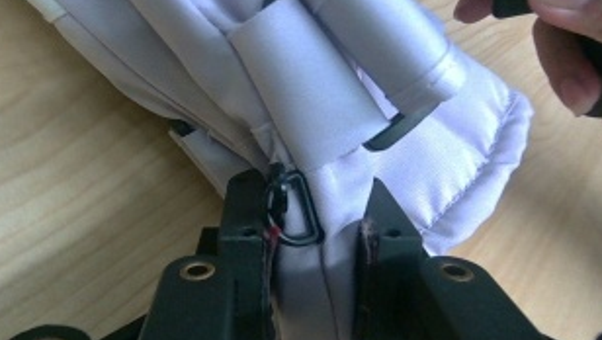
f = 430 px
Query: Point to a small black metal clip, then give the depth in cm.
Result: x=296, y=213, 9 cm
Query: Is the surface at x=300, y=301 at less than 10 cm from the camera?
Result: Yes.
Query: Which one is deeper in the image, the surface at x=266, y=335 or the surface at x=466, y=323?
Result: surface at x=266, y=335
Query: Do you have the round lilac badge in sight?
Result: No.
